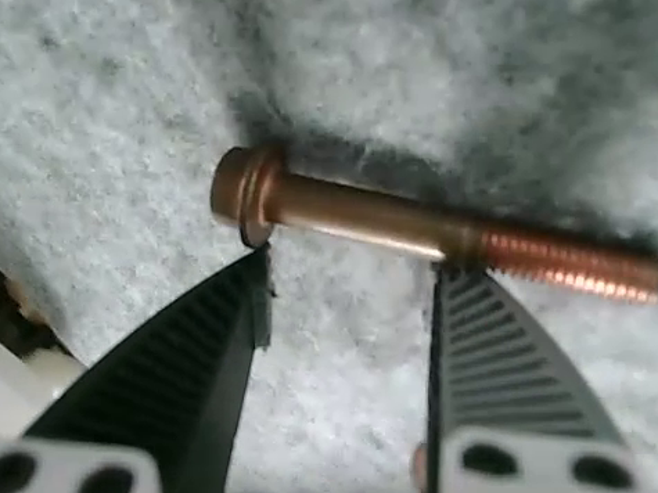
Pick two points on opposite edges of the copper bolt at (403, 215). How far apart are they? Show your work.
True size ≈ 8.3 cm
Endpoints: (211, 187), (645, 251)
Size in the image = √((645 − 211)² + (251 − 187)²) = 439 px
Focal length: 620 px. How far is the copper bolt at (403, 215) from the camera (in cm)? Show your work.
Distance from the camera = focal length × true size / size in the image = 620 × 8.3 / 439 = 11.7 cm
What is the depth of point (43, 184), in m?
0.18
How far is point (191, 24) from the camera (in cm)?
12.4
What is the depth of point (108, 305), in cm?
21.8
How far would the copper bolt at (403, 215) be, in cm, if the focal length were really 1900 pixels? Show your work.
Distance from the camera = focal length × true size / size in the image = 1900 × 8.3 / 439 = 35.9 cm
